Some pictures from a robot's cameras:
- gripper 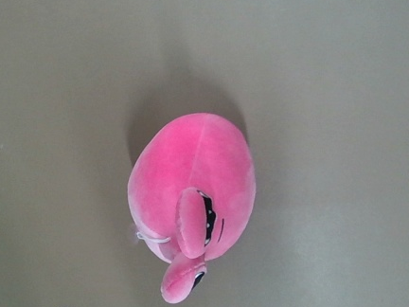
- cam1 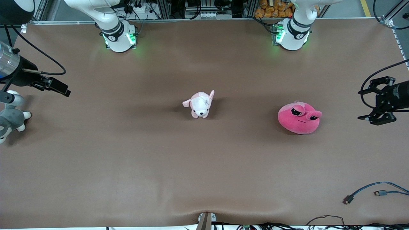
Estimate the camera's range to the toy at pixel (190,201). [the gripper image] 33.4 centimetres
